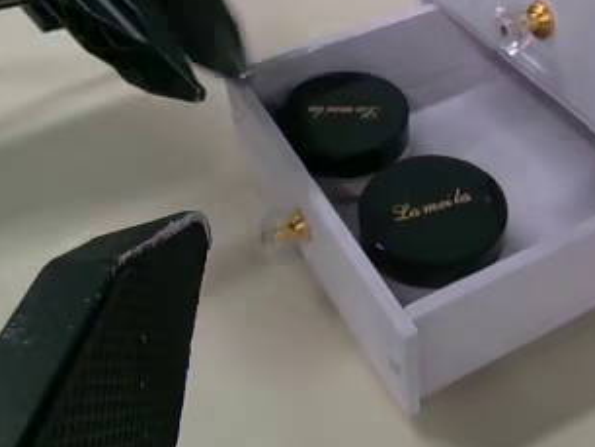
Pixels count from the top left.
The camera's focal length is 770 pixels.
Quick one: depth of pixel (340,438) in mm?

257 mm

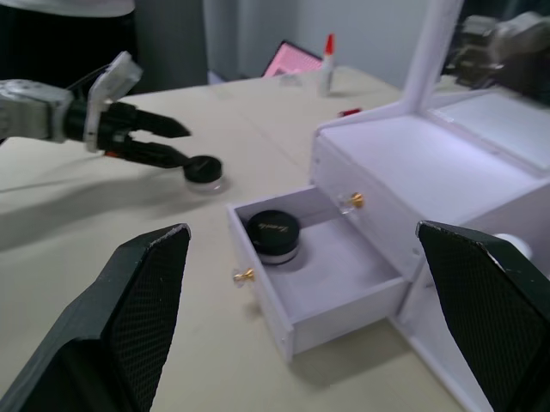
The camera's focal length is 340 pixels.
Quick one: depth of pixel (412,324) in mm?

273 mm

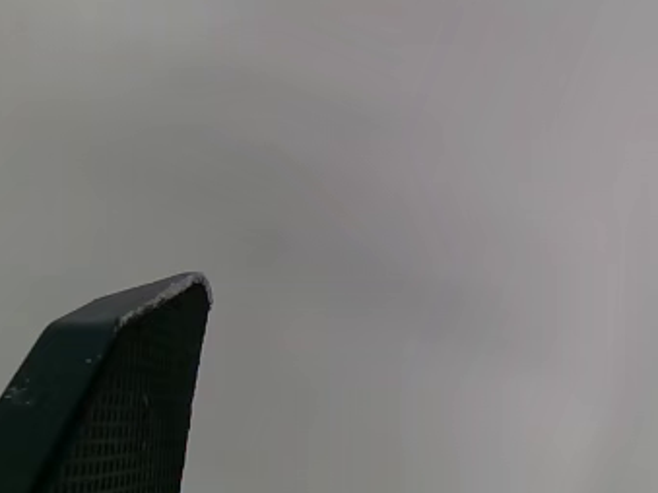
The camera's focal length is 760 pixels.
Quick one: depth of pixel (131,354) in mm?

77 mm

